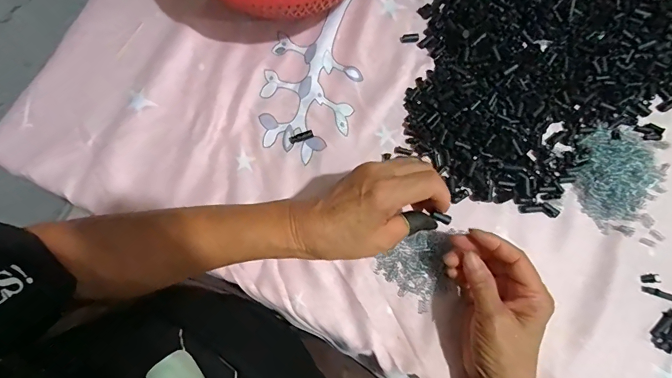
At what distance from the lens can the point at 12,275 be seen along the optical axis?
25.0cm

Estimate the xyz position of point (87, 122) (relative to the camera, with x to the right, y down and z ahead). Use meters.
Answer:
(-0.276, -0.074, 0.416)

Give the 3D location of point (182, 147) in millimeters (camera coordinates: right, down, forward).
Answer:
(-168, -46, 411)

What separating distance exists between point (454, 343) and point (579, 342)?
12.0 centimetres

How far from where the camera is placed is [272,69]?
43.9 centimetres

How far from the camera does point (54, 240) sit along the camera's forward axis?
291 millimetres

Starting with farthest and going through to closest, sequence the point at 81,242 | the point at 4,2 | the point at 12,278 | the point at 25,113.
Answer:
1. the point at 4,2
2. the point at 25,113
3. the point at 81,242
4. the point at 12,278

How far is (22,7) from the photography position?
2.036 feet

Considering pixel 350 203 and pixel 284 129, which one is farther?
pixel 284 129

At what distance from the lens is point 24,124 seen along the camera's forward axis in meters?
0.415

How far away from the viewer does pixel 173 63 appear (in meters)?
0.436

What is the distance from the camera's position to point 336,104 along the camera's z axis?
42.7 cm

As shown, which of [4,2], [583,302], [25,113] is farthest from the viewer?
[4,2]

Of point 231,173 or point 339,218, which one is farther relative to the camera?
point 231,173

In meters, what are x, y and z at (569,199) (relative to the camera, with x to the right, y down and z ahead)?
(0.248, 0.011, 0.398)

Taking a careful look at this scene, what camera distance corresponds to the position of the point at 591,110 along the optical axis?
0.415 metres

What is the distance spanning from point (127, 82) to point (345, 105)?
251 millimetres

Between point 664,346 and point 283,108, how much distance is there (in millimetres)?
449

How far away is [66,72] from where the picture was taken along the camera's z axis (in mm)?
436

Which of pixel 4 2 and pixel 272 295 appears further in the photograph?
pixel 4 2

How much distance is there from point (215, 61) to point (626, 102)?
0.468 metres

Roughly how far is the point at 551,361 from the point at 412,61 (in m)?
0.345

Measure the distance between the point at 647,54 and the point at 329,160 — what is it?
377 mm
